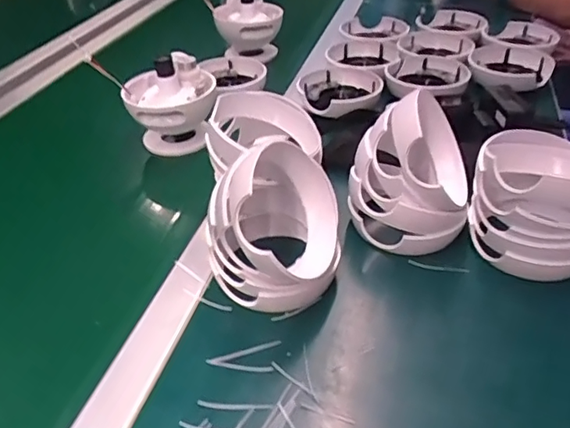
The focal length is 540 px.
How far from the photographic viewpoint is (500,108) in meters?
0.61

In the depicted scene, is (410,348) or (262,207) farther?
(262,207)

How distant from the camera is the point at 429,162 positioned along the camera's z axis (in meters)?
0.56

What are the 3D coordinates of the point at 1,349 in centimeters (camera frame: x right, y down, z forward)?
(-44.6, 21.3, 84.6)

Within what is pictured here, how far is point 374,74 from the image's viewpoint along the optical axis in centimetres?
76.3

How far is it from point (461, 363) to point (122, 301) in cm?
64.5

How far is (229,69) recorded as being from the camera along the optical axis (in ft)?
2.73

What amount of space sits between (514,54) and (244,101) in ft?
1.66

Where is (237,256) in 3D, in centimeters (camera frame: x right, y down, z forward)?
(-3.9, 3.5, 43.9)

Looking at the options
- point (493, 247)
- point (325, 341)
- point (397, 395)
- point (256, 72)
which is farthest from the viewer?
point (256, 72)

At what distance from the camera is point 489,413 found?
1.228ft

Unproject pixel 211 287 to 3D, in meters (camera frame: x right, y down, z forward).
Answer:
(-0.067, 0.067, 0.485)

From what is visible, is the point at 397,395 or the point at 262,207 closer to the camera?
the point at 397,395

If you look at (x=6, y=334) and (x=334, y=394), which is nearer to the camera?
(x=334, y=394)

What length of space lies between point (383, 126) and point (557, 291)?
0.21 metres

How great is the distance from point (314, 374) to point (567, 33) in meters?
1.09

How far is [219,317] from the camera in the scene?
463 mm

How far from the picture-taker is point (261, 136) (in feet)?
2.08

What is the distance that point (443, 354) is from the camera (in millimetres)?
418

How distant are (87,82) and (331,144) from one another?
32.6 cm

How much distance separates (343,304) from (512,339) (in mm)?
138

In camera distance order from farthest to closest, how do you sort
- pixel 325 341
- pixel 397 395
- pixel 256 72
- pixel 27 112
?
pixel 256 72
pixel 27 112
pixel 325 341
pixel 397 395

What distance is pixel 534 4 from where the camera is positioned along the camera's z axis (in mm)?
1095
